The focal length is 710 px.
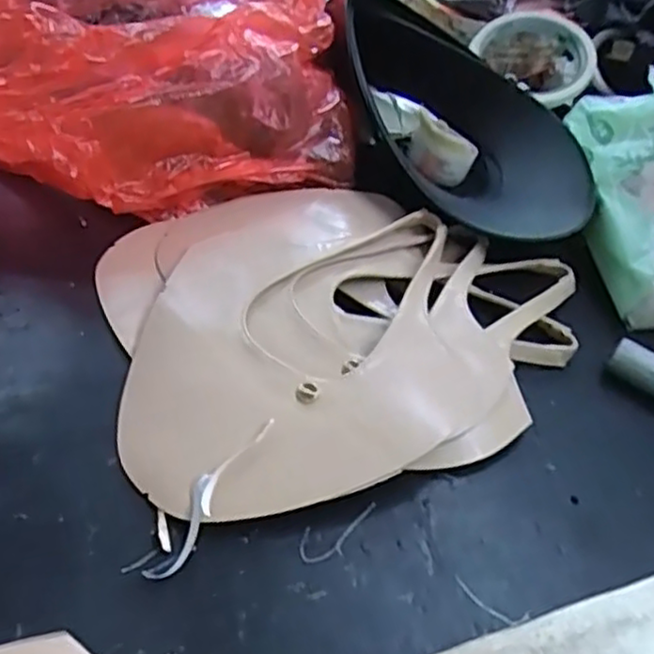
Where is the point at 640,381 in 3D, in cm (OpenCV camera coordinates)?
(16.3, 2.7, 39.3)

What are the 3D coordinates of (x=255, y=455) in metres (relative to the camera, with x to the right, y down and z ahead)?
(-0.032, 0.056, 0.317)

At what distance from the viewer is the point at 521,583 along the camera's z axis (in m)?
0.321

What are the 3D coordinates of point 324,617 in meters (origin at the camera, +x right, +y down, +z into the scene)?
(-0.002, 0.115, 0.296)

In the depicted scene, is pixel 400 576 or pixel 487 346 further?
pixel 487 346

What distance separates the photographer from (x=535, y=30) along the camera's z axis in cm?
57.4

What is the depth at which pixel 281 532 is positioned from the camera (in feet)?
1.036

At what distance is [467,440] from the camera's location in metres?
0.347

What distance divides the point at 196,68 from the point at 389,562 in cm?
29.5

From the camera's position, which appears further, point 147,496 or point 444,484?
point 444,484

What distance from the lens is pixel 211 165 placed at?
43.9 cm

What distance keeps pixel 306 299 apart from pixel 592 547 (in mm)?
175

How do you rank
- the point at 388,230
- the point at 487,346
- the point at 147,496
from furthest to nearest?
the point at 388,230 → the point at 487,346 → the point at 147,496

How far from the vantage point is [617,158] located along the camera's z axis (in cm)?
44.4

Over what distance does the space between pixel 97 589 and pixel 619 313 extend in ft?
1.053

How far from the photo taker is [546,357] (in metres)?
0.402

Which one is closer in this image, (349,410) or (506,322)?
(349,410)

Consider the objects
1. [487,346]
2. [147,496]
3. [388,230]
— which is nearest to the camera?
[147,496]

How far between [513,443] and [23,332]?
25.8 cm

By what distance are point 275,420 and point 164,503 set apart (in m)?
0.060

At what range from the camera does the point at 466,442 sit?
347 mm

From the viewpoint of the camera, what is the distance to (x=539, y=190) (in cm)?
47.4

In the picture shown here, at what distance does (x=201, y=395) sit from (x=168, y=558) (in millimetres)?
75
